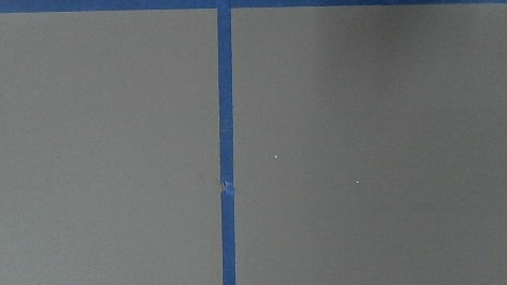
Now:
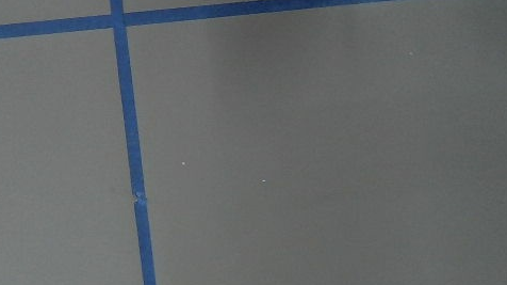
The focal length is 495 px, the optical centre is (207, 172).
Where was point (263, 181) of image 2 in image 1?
[356, 183]
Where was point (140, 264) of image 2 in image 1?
[220, 254]
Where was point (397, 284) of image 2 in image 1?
out of view
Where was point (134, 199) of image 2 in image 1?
[222, 188]
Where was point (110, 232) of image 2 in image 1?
[194, 219]
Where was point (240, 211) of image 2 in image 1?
[328, 211]
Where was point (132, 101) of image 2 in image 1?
[230, 88]
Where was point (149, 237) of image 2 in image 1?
[233, 228]
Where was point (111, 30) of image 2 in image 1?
[215, 11]
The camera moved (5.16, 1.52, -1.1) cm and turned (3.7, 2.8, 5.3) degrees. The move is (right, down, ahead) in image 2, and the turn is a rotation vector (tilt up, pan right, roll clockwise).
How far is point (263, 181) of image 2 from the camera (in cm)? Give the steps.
Match in image 1: (356, 183)
Lens distortion: small
Corrected for the turn = (356, 183) rotated by (-3.7, -2.8, -5.3) degrees = (332, 202)
Parallax in x = 332 - 263 = 69 px
Pixels from centre = 332 - 207 = 125 px
Depth = (focal length * move right - pixels from centre * move ahead) / parallax = (495 * 5.16 - 125 * (-1.1)) / 69 = (2554.2 - (-137.5)) / 69 = 2691.7 / 69 = 39.0 cm
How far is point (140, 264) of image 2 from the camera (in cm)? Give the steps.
Match in image 1: (220, 254)
Lens distortion: small
Corrected for the turn = (220, 254) rotated by (-3.7, -2.8, -5.3) degrees = (205, 287)
Parallax in x = 205 - 140 = 65 px
Pixels from centre = 205 - 207 = -2 px
Depth = (focal length * move right - pixels from centre * move ahead) / parallax = (495 * 5.16 - (-2) * (-1.1)) / 65 = (2554.2 - 2.2) / 65 = 2552 / 65 = 39.3 cm
